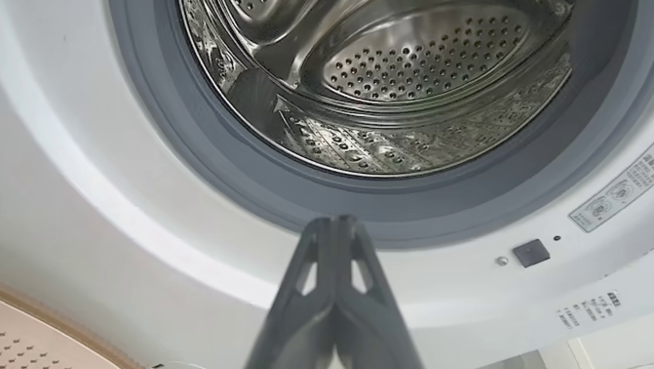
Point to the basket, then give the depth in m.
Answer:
[44,353], 0.418 m

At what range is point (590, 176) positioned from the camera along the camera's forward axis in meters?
0.33

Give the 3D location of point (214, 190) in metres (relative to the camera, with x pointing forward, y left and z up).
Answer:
(0.383, 0.088, -0.005)

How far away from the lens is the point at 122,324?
47.2cm

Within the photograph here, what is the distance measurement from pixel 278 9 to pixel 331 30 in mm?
84

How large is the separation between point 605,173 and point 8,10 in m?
0.41

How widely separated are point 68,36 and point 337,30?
1.526 feet

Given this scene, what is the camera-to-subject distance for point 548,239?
0.36m

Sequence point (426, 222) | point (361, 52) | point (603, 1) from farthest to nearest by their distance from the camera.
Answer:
point (361, 52), point (426, 222), point (603, 1)

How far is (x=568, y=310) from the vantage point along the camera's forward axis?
37.7cm

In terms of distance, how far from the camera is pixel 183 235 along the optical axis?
16.17 inches

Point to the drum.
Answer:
[395,13]

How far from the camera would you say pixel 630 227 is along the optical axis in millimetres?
341

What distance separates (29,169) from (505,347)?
0.42 metres

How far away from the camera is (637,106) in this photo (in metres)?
0.29

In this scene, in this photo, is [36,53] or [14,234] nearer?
[36,53]

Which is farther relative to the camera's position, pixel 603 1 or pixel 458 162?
pixel 458 162

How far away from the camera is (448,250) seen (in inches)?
15.18

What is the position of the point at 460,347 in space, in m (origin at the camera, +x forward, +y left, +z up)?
(0.420, -0.120, -0.146)
